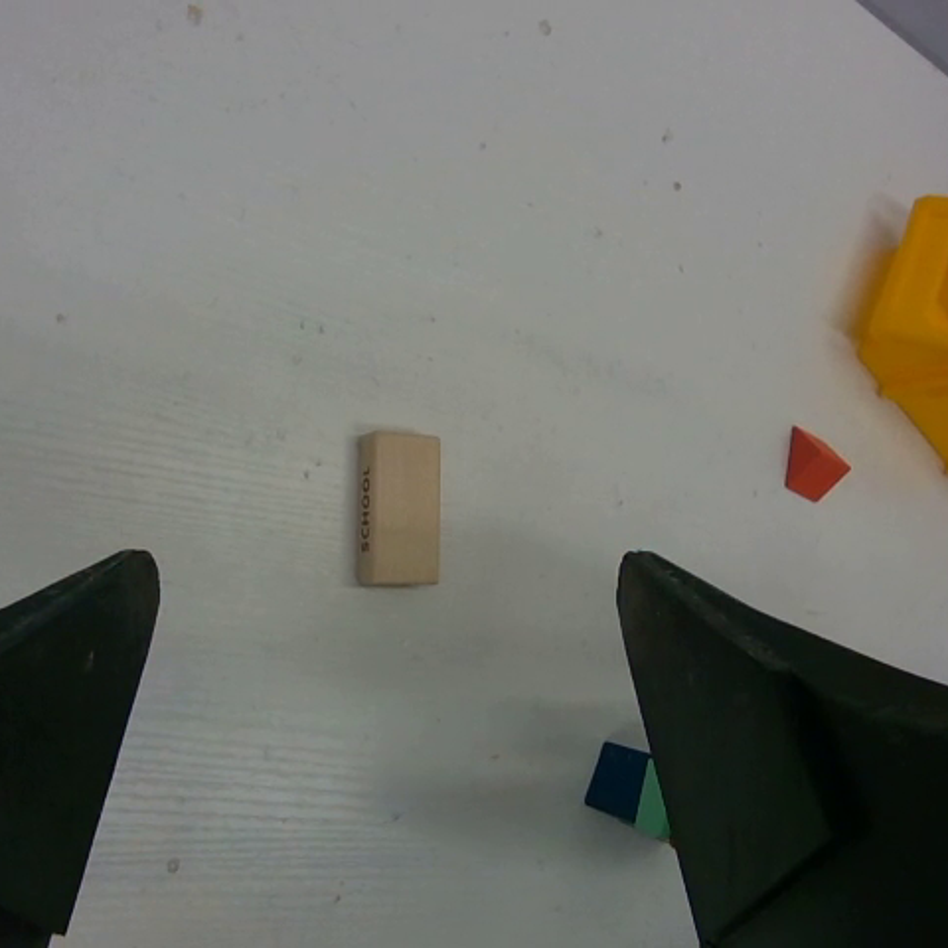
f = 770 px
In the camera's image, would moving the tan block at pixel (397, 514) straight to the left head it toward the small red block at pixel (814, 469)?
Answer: no
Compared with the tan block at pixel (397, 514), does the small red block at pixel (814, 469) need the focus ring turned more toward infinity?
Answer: yes
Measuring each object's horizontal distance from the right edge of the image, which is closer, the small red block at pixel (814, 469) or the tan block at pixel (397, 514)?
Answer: the small red block
